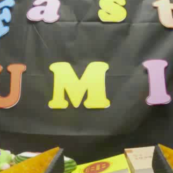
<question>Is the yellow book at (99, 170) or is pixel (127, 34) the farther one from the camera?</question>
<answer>pixel (127, 34)</answer>
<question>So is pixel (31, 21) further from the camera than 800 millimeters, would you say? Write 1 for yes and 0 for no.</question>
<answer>1</answer>
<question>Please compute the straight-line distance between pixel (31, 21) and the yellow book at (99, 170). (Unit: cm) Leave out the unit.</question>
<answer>114.1</answer>
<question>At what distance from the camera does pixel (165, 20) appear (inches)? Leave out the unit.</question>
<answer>41.8</answer>
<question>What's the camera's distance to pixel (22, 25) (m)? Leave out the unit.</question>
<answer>1.142</answer>
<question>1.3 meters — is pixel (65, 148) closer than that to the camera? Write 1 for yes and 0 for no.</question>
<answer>1</answer>
